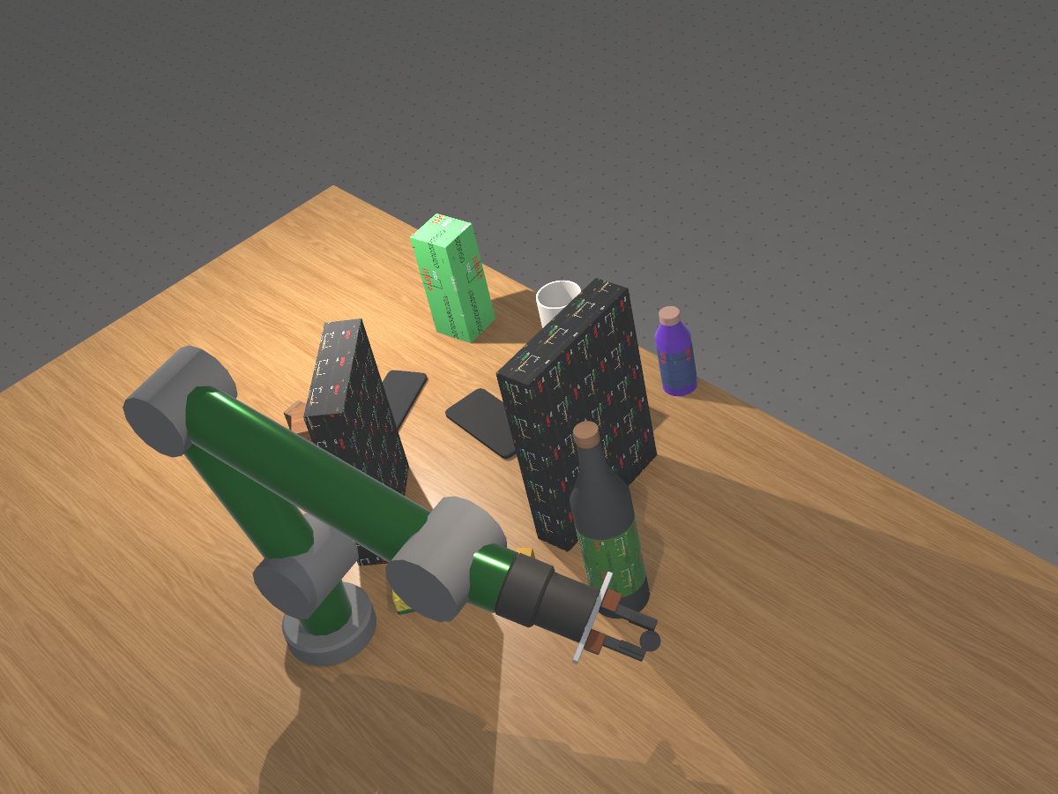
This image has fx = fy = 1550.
Prompt: Which of the two, the spot at x=476, y=403 or the box at pixel x=354, y=411, is further from the camera?
Response: the spot at x=476, y=403

Prompt: Which of the two, the bottle at pixel x=607, y=524 or the spot at x=666, y=379, is further from the camera?
Response: the spot at x=666, y=379

Prompt: Which of the two, the spot at x=998, y=669 or the spot at x=450, y=398, is further from the camera?
Response: the spot at x=450, y=398

Prompt: How far does the camera sit from the spot at x=303, y=478? Roughly is fine.
Response: 1.7 m

Prompt: Distance of the spot at x=644, y=594 from the lens? Roughly is fine.
Response: 2.0 m

